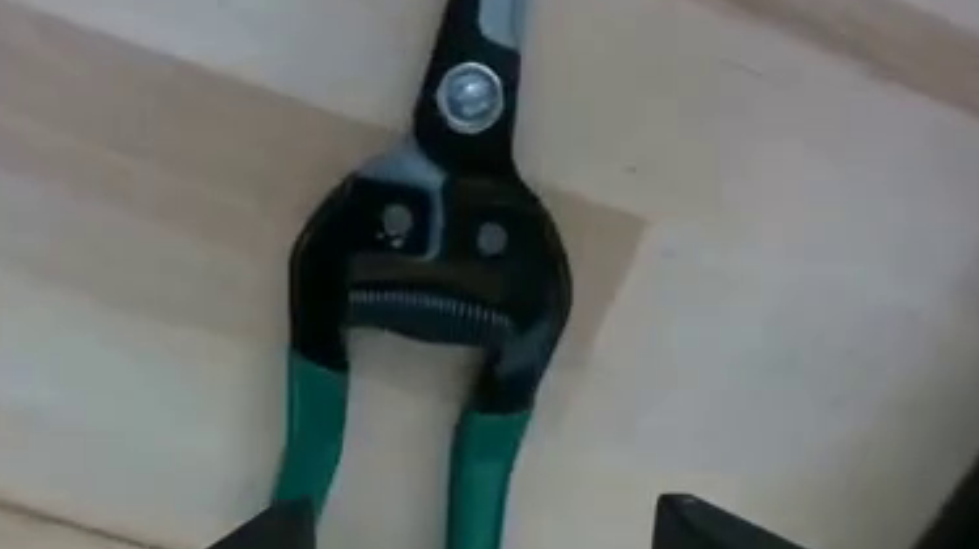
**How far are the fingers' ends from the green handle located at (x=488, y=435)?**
4.6 centimeters

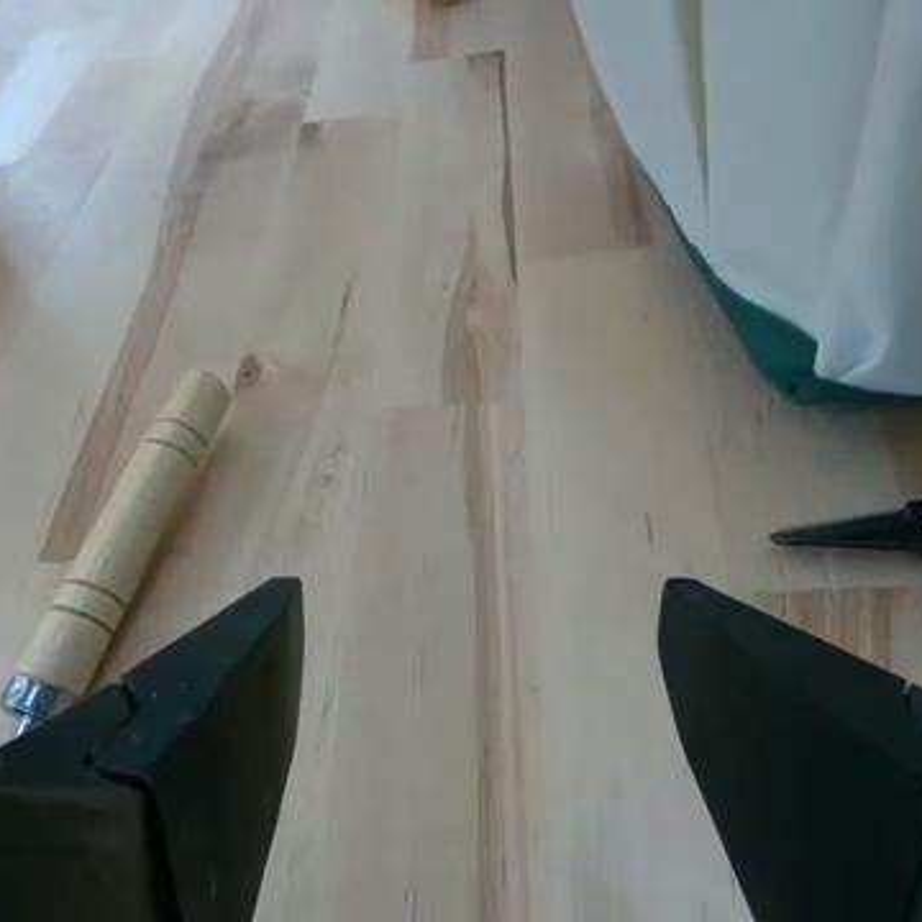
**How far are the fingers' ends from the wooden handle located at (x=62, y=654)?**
11.9 centimeters

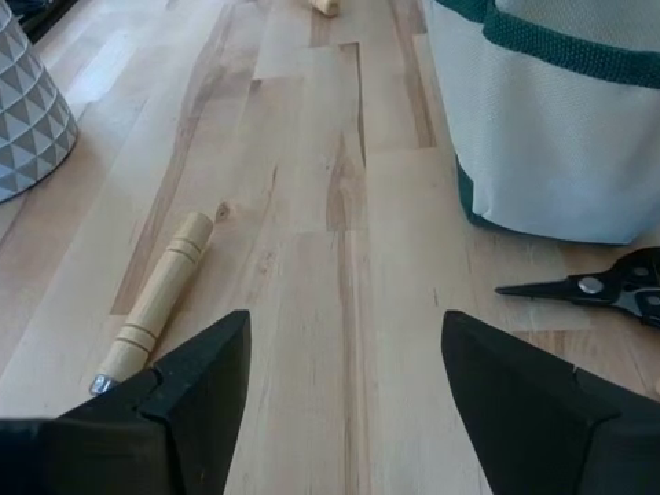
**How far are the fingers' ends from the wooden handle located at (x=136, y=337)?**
12.1 centimeters

